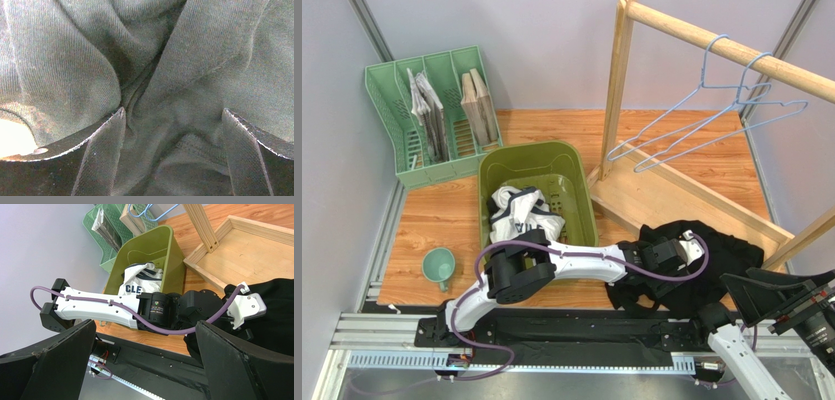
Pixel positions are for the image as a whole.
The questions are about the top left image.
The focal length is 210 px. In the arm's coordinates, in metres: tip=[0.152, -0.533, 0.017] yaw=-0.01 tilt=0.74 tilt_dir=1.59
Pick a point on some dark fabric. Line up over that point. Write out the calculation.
Dark fabric: pixel (236, 41)
Spot straight below the gripper: (173, 113)
Error right in the picture ≈ 0.036 m
Error up in the picture ≈ 0.048 m
Picture right, in the arm's axes = (cos(yaw), sin(yaw)) = (cos(-0.01), sin(-0.01)) = (1.000, -0.010)
Picture up, in the arm's axes = (-sin(yaw), cos(yaw)) = (0.010, 1.000)
Move = error right × picture right + error up × picture up = 0.036 × (1.000, -0.010) + 0.048 × (0.010, 1.000) = (0.036, 0.048) m
Goal = tip + move = (0.152, -0.533) + (0.036, 0.048) = (0.188, -0.485) m
Distance to move = √(0.036² + 0.048²) = 0.060 m
Already lined up (within 0.02 m)? 0.060 ≥ 0.02, so no
